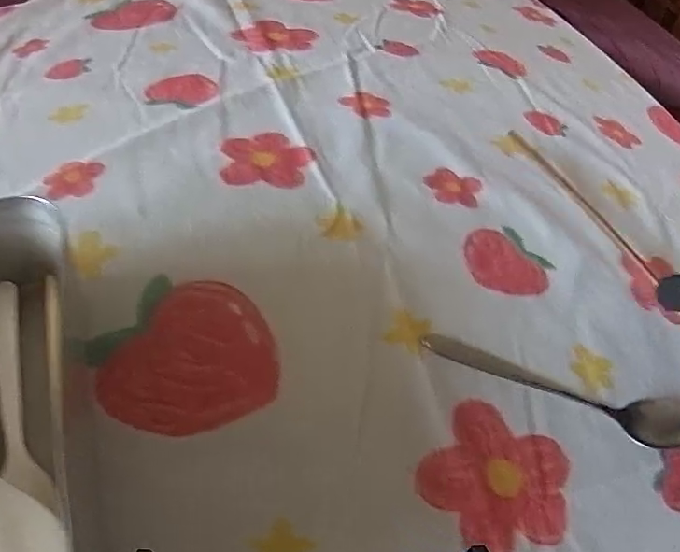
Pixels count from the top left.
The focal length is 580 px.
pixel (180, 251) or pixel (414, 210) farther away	Pixel (414, 210).
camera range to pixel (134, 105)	35.6 cm.
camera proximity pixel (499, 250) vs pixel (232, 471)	Pixel (232, 471).
